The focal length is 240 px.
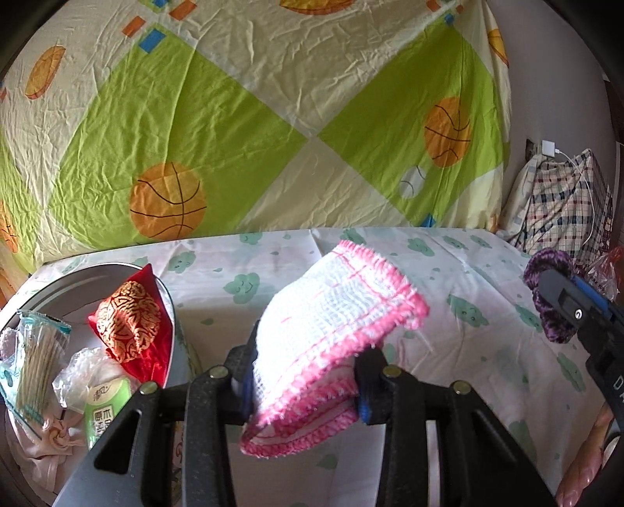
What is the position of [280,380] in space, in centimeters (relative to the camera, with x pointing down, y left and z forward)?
(3.5, 0.8, 6.7)

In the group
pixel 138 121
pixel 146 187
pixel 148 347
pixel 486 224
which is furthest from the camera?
pixel 486 224

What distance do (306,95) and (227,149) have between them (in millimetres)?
145

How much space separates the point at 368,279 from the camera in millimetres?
82

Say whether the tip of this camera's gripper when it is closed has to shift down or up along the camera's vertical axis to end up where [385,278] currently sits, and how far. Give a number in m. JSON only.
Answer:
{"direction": "up", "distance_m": 0.031}

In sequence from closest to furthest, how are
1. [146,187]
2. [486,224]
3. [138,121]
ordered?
[138,121] → [146,187] → [486,224]

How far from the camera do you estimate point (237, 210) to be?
0.389m

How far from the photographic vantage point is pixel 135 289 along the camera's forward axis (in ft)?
0.496

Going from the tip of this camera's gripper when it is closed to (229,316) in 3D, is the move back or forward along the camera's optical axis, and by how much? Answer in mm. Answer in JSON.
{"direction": "forward", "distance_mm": 106}

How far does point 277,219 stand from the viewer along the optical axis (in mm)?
418

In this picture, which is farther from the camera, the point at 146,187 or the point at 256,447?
the point at 146,187

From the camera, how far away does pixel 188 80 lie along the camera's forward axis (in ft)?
0.780

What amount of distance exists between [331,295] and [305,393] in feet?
0.114

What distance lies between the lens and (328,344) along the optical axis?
0.068 meters

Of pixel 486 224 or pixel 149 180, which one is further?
pixel 486 224

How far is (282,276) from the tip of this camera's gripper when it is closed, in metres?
0.177

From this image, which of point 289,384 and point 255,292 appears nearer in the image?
point 289,384

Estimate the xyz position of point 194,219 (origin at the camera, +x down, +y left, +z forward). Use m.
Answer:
(-0.081, 0.190, 0.375)

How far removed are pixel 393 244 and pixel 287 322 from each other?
34.6 centimetres

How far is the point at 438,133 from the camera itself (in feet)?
1.189

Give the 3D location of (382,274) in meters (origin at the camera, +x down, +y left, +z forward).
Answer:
(0.003, -0.027, 0.080)

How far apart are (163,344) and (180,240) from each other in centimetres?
28.9

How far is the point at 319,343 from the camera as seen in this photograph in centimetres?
6.9

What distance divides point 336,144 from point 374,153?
0.251 feet

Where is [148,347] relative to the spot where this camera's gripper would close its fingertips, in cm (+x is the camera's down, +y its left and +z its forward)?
(2.1, 10.9, 0.2)

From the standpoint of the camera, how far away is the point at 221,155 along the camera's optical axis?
0.318 m

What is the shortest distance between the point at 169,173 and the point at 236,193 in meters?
0.119
